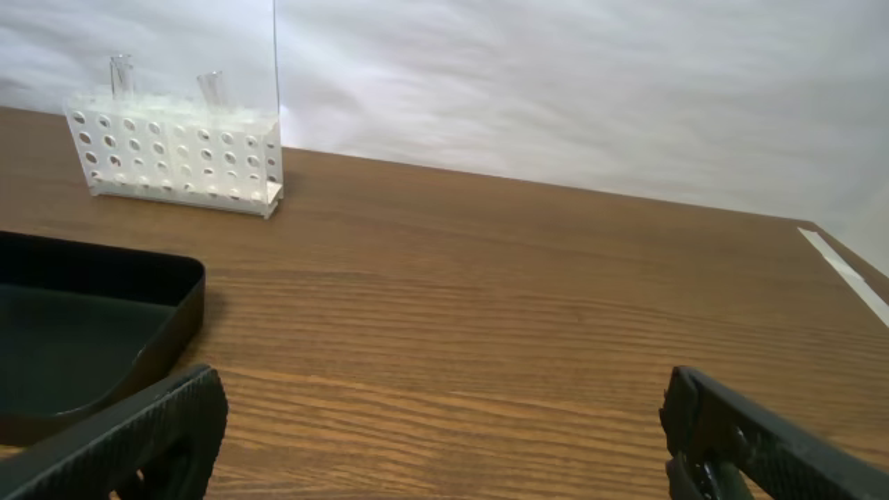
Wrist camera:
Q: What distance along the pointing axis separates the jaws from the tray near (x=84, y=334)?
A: around 13.8 centimetres
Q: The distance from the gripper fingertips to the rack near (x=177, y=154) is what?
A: around 43.1 centimetres
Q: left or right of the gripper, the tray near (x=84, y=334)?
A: left
